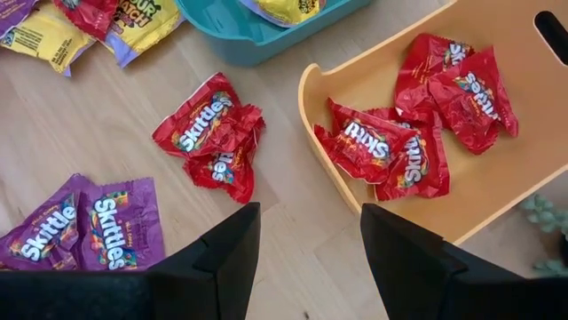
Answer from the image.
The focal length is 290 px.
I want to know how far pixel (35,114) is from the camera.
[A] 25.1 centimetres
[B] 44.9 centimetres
A
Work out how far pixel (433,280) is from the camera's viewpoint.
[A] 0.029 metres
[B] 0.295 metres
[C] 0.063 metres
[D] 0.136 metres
C
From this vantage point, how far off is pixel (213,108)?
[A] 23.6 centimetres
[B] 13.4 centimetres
A
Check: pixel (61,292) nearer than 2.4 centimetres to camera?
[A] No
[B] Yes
A
